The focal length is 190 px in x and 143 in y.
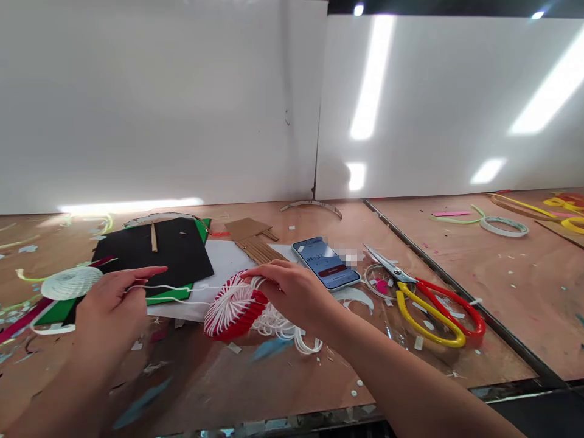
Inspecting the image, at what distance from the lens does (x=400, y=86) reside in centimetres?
43.9

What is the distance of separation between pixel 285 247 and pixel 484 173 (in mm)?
737

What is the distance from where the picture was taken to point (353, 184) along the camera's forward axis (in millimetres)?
597

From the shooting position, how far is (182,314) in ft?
0.97

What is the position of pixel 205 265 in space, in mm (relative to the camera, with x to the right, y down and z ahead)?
(-173, 124, 386)

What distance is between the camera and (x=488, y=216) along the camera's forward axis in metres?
0.54

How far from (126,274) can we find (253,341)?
0.20 metres

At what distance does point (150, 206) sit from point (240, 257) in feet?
1.52

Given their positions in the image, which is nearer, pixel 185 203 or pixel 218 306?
pixel 218 306

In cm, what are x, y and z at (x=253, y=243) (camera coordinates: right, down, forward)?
(-9.1, 7.6, 44.9)

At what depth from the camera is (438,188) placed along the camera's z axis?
2.133 feet

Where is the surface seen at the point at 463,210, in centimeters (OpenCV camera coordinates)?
(52.7, -3.5, 59.1)

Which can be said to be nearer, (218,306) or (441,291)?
(218,306)

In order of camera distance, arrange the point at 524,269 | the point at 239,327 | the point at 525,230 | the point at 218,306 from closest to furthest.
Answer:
the point at 239,327
the point at 218,306
the point at 524,269
the point at 525,230

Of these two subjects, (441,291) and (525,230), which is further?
(525,230)

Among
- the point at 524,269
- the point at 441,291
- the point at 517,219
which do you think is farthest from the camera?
the point at 517,219

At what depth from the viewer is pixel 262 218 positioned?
0.55 meters

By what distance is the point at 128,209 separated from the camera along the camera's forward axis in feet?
2.06

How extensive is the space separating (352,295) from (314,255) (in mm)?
116

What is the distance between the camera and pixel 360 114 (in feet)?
1.55

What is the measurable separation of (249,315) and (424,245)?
0.42 meters

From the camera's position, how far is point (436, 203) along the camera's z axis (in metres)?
0.63

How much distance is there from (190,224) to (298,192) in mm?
354
